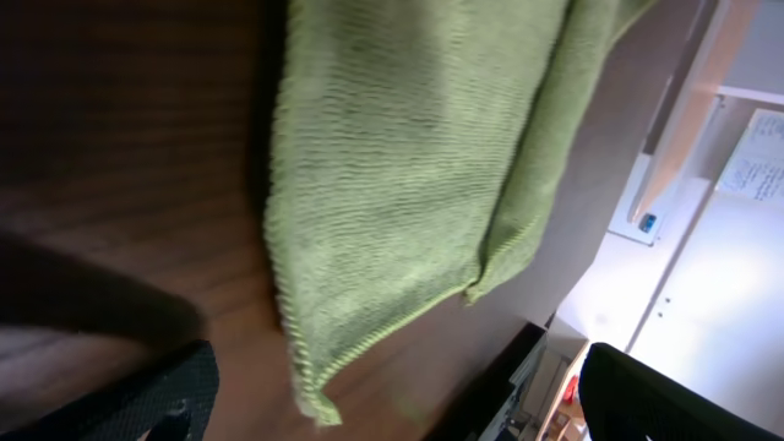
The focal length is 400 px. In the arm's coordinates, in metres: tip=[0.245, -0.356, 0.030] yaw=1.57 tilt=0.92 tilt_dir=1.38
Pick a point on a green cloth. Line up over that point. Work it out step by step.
Green cloth: at (436, 87)
Going straight down, the gripper lands at: (298, 298)
Gap right in the image ≈ 0.069 m
Gap up in the image ≈ 0.043 m
Image right, in the arm's axes = (cos(yaw), sin(yaw)) = (cos(1.57), sin(1.57)) = (0.001, 1.000)
Image up, in the arm's axes = (-sin(yaw), cos(yaw)) = (-1.000, 0.001)
Move = gap right × image right + gap up × image up = 0.069 × (0.001, 1.000) + 0.043 × (-1.000, 0.001) = (-0.043, 0.069) m
Goal = tip + move = (0.245, -0.356) + (-0.043, 0.069) = (0.202, -0.287) m
Length of the move = √((-0.043)² + 0.069²) = 0.081 m
Lined up to begin with (within 0.02 m)? 0.081 ≥ 0.02, so no
